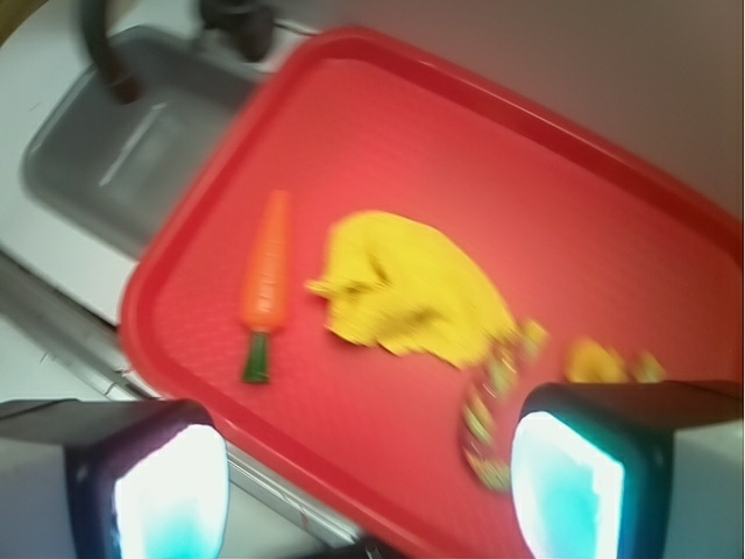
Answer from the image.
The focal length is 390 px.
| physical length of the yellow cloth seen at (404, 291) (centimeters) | 13 |
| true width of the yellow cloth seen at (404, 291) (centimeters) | 8 |
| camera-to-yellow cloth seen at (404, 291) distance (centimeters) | 23 |
